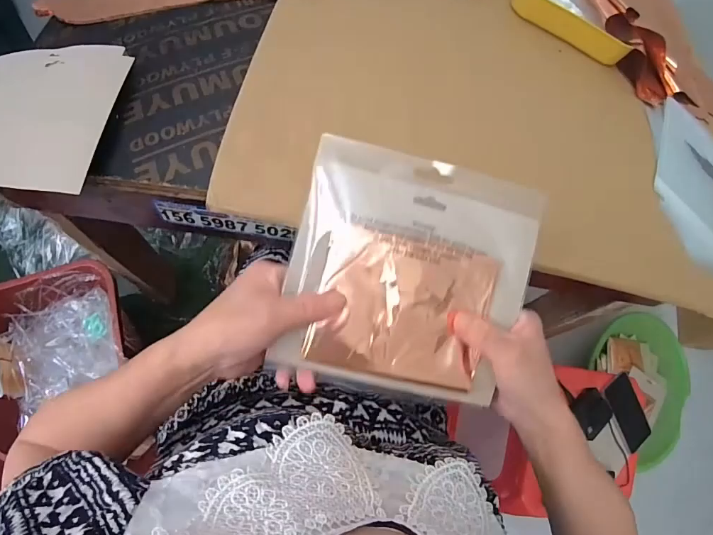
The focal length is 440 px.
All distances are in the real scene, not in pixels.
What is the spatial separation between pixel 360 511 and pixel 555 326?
605 mm

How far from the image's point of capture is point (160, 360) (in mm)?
292

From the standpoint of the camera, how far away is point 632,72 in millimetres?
488

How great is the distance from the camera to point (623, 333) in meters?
1.239

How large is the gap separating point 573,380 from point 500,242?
52.5 cm

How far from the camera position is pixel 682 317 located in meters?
1.367

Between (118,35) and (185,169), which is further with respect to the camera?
(118,35)

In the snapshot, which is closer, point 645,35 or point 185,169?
point 185,169

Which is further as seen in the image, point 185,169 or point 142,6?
point 142,6

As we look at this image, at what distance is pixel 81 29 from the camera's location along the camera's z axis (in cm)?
40.8

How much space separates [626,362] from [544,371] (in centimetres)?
113.0

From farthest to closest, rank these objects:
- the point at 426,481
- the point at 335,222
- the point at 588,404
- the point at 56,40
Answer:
1. the point at 588,404
2. the point at 56,40
3. the point at 335,222
4. the point at 426,481

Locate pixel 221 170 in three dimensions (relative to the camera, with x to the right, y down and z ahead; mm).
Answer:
(-117, -85, 362)

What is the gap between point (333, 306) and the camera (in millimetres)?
320

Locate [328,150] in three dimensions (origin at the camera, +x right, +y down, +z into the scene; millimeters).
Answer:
(-22, -95, 345)

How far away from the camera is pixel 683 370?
1.144m

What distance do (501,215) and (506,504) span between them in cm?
57.8

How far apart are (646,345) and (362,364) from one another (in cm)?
131.9

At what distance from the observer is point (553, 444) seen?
0.324 m

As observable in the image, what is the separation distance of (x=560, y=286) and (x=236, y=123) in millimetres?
620

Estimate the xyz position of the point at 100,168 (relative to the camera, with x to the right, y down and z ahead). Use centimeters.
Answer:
(-24.8, -9.8, 36.4)

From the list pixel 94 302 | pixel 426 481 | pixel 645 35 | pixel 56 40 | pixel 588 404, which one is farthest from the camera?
pixel 94 302

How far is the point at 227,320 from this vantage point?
29.8 centimetres
